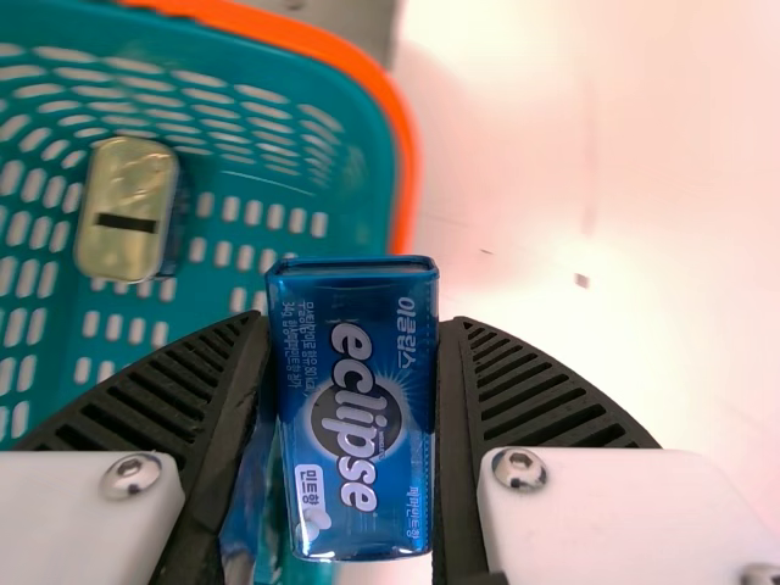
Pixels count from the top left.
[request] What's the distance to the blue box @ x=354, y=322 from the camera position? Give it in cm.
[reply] Around 11.0 cm
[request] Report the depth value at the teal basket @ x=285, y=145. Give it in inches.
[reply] Around 12.3 in
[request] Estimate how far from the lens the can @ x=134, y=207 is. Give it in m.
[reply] Around 0.330 m
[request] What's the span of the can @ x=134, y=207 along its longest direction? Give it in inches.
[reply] Around 3.9 in
